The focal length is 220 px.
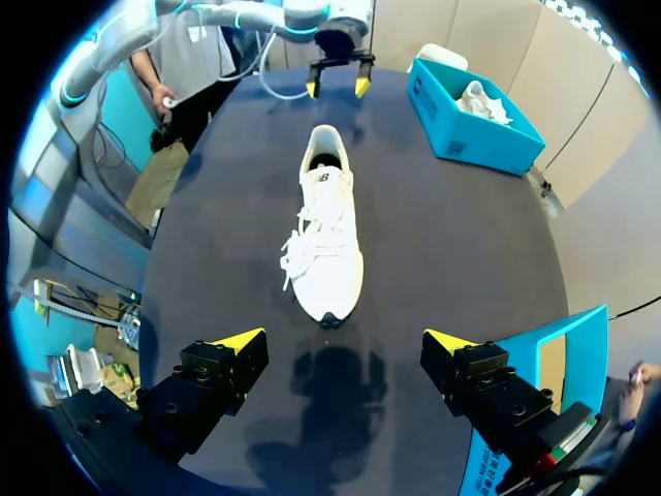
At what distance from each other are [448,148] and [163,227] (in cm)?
66.5

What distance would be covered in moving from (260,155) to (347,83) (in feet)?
1.438

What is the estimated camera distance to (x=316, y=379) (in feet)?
0.904

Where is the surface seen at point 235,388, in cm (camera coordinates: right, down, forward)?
(-4.4, 5.4, 6.7)

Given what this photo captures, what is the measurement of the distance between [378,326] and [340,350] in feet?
0.220

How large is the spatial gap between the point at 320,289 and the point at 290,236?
0.134 m

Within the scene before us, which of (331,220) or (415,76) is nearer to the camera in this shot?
(331,220)

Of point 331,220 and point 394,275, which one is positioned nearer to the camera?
point 331,220

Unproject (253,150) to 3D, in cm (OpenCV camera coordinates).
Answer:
(-21.6, -24.3, 43.8)

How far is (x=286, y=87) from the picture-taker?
569 mm

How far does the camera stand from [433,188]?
40.5 centimetres

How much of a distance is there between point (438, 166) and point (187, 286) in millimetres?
568

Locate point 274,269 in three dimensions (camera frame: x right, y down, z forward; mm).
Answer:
(-114, 24, 335)

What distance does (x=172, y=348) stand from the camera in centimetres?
27.2

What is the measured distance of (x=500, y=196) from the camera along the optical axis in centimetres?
41.0

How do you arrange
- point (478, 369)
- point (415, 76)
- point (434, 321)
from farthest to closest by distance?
point (415, 76), point (434, 321), point (478, 369)

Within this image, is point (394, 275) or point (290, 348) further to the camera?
point (394, 275)

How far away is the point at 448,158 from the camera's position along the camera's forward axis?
0.439 meters

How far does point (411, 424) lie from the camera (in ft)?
0.812

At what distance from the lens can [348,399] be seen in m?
0.265

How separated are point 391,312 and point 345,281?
101mm

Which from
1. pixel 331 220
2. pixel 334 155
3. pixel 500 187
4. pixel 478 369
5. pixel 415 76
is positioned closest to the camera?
pixel 478 369

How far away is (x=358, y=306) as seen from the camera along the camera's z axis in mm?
318
